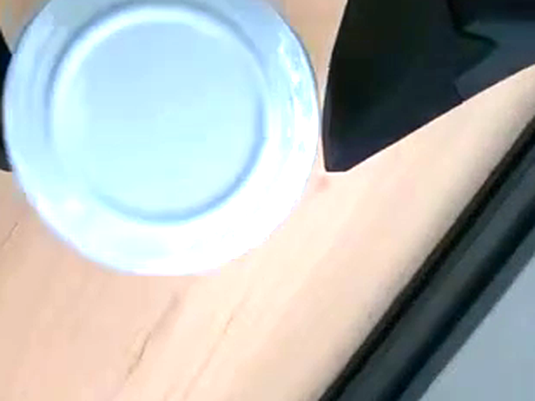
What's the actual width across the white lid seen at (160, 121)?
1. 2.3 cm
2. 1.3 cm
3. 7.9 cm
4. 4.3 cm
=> 4
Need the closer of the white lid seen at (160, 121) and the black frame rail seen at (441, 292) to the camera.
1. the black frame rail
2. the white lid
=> 2
